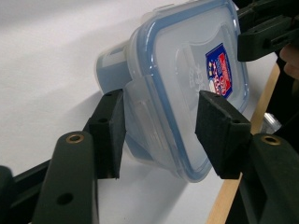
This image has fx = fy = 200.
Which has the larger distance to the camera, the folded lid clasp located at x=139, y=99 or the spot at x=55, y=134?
The spot at x=55, y=134 is the farther one.
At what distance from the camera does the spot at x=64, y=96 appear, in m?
0.137 m or so.
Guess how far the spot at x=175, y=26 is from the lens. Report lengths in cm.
10.7 cm.
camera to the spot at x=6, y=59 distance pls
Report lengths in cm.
Approximately 12.7 cm.
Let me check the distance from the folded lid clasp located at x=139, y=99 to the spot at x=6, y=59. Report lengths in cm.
That's roughly 9.4 cm.
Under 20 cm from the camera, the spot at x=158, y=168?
Yep
